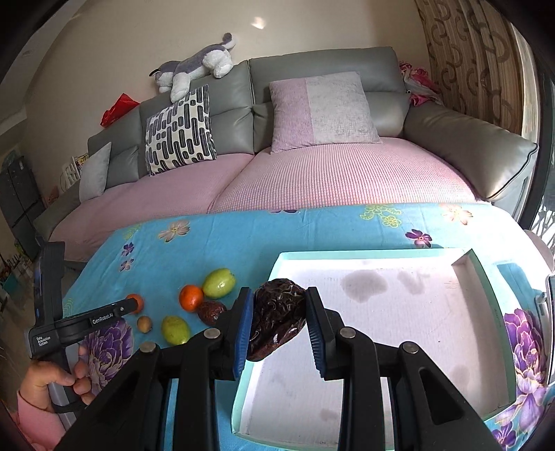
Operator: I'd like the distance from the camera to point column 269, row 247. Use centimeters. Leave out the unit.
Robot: 34.9
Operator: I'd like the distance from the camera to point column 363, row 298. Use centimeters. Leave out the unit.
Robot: 23.9
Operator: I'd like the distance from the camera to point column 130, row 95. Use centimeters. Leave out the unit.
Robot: 105.3
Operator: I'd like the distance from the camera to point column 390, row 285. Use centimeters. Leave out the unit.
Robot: 24.3
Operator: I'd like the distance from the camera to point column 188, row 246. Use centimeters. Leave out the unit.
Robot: 39.4
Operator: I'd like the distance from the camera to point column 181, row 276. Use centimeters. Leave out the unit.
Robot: 33.4
